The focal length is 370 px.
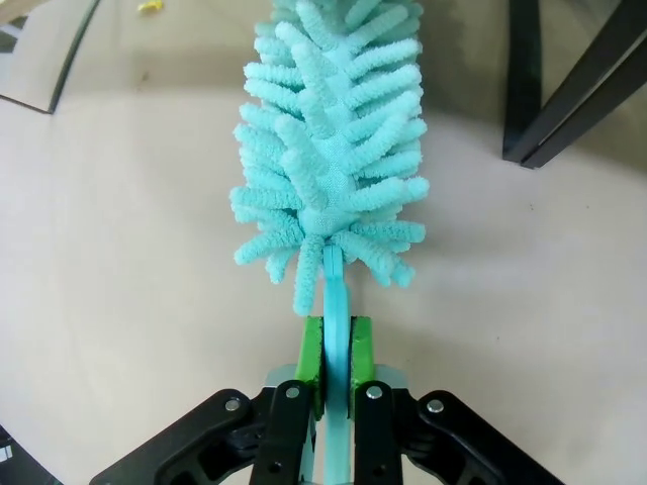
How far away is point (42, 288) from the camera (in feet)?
0.899

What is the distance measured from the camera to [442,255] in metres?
0.195

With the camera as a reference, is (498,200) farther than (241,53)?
No

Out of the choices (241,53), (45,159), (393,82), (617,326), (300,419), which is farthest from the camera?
(45,159)

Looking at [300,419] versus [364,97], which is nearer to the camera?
[300,419]

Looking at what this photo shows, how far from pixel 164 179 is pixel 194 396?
0.154 metres

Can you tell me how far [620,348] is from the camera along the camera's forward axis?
0.166 m

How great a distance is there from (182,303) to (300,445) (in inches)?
7.05

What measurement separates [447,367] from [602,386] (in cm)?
10.7

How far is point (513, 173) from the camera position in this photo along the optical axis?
0.608ft

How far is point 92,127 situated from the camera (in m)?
0.259

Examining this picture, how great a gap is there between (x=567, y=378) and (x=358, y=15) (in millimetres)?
218

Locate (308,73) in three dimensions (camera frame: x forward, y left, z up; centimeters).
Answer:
(10.8, 0.5, 5.6)

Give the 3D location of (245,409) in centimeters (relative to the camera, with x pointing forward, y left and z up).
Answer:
(9.1, 2.1, -4.3)

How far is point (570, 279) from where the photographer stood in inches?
6.94

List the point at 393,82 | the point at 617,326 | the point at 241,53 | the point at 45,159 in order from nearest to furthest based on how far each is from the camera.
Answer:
the point at 393,82, the point at 617,326, the point at 241,53, the point at 45,159

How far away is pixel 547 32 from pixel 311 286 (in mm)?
223

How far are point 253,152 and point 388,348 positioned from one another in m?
0.134

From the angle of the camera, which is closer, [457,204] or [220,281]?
[457,204]

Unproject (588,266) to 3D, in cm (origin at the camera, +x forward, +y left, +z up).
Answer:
(17.3, -15.4, -1.0)

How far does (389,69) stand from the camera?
0.378ft

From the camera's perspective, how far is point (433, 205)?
19.6 centimetres

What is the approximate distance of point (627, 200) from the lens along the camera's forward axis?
0.166m
